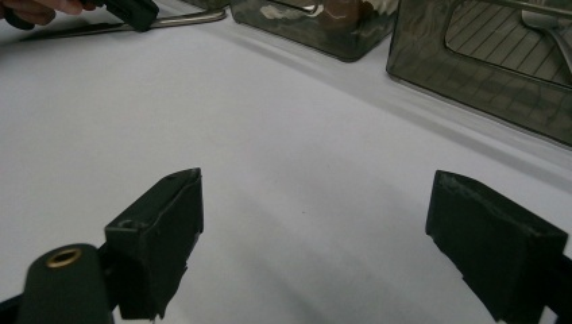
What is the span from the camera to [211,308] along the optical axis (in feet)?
0.41

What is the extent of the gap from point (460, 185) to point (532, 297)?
29 millimetres

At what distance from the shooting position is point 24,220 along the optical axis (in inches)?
6.50

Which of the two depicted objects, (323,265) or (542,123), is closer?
(323,265)

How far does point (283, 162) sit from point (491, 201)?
0.11 m

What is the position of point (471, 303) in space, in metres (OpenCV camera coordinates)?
(0.073, 0.055, 0.114)

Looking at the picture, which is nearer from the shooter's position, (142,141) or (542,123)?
(542,123)

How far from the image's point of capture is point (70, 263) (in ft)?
0.18

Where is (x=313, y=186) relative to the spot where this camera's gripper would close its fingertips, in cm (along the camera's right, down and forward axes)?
(0.6, 0.7, 4.5)

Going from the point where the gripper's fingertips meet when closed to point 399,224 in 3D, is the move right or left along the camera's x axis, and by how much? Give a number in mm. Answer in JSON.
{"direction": "right", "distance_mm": 45}

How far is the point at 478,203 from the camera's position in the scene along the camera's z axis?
0.07 meters

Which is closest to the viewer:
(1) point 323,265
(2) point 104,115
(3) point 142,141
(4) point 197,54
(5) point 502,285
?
(5) point 502,285

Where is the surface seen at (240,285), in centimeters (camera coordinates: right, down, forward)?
(-2.0, 5.5, 12.9)

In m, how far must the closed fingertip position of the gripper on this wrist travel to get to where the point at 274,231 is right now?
0.04

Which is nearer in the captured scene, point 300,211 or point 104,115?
point 300,211

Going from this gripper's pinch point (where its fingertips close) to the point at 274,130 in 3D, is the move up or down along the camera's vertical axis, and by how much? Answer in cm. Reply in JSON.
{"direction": "up", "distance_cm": 2.7}

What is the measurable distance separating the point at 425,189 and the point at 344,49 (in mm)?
127

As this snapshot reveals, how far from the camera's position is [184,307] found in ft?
0.41

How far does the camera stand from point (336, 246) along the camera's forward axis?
5.33 inches

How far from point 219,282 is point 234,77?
0.16 metres

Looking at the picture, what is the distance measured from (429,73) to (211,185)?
15.2 centimetres

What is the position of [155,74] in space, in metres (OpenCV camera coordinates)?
(-0.111, -0.074, 0.249)

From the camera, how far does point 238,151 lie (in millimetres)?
181

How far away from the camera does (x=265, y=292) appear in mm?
126

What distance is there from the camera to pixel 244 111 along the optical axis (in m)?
0.20

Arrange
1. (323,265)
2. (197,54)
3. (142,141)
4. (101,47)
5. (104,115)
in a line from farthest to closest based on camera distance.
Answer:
1. (101,47)
2. (197,54)
3. (104,115)
4. (142,141)
5. (323,265)

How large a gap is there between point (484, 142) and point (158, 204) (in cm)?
17.2
